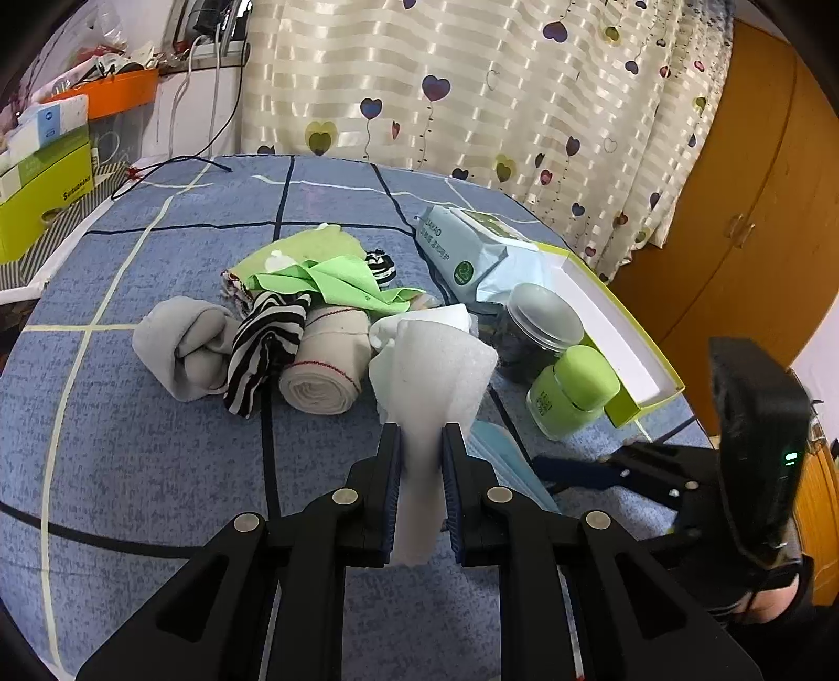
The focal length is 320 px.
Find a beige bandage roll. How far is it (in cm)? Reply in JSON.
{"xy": [328, 372], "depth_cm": 16.1}
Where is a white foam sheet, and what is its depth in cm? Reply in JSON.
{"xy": [432, 377], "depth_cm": 12.3}
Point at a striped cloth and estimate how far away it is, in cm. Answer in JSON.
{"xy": [264, 345], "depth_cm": 14.5}
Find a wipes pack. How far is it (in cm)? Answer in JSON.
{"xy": [462, 251], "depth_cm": 30.2}
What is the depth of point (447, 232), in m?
0.320
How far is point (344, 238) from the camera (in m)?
0.254
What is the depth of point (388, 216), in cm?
40.3
